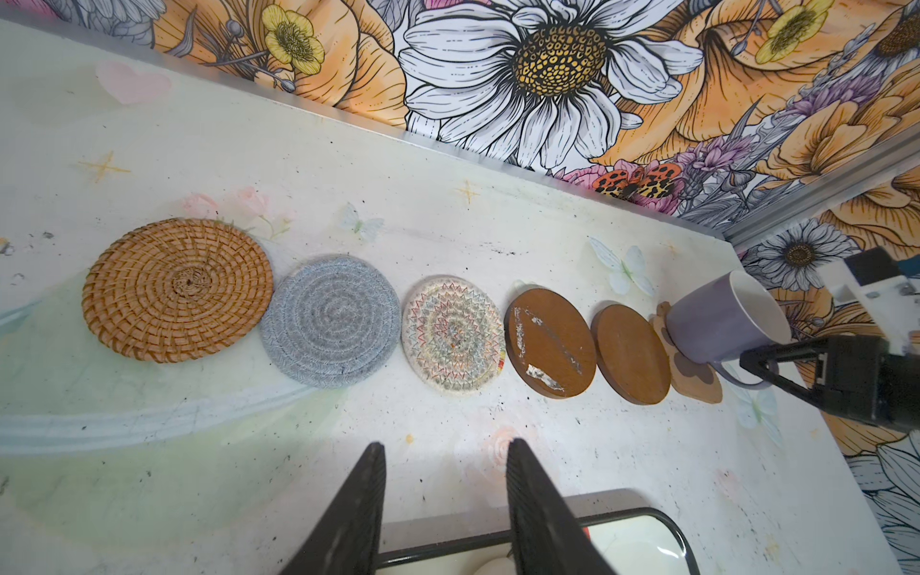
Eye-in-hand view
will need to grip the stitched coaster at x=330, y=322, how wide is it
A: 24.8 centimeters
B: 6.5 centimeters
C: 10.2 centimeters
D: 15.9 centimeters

C

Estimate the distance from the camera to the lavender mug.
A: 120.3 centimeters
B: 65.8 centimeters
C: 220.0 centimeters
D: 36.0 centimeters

D

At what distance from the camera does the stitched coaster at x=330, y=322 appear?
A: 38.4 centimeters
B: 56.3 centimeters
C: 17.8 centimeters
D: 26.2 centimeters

D

